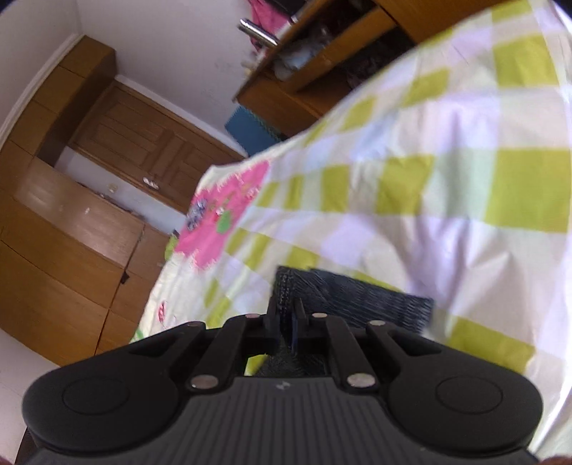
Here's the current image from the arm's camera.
(1) Under 460 centimeters from the camera, pixel x=112, y=243? (yes/no)
Solution: yes
(2) Under 190 centimeters from the camera, pixel x=177, y=255? (yes/no)
Solution: yes
(3) Under 170 centimeters from the camera, pixel x=147, y=155? (yes/no)
Solution: no
(4) Under 300 centimeters from the camera, pixel x=120, y=42? (yes/no)
Solution: yes
(5) Under 99 centimeters from the camera, pixel x=113, y=165? (yes/no)
Solution: no
(6) Under 60 centimeters from the camera, pixel x=304, y=266? (yes/no)
Solution: yes
(7) how far pixel x=177, y=255 from pixel x=312, y=55
Solution: 84 centimeters
(8) How much distance separates the camera from pixel x=312, y=55?
Solution: 73 centimeters
